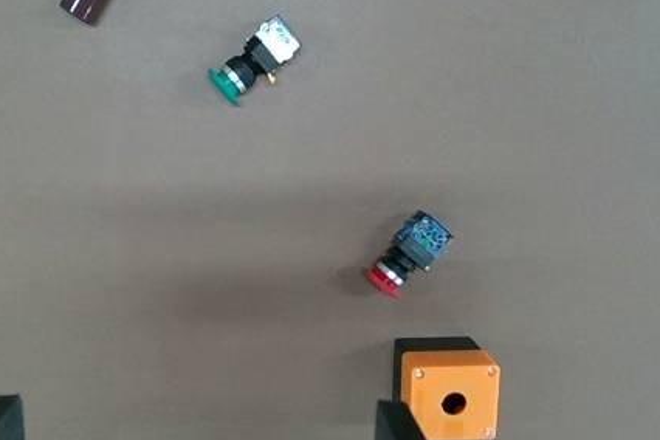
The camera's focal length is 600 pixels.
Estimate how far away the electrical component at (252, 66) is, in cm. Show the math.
True size ≈ 7.6 cm
Edges: (223, 92), (292, 32)
Apparent size = √((292 − 223)² + (92 − 32)²) = 91 px
Depth = focal length × true size ÷ apparent size = 600 × 7.6 ÷ 91 = 50.1 cm
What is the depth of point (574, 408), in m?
0.589
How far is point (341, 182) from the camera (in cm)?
55.0
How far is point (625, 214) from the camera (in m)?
0.556
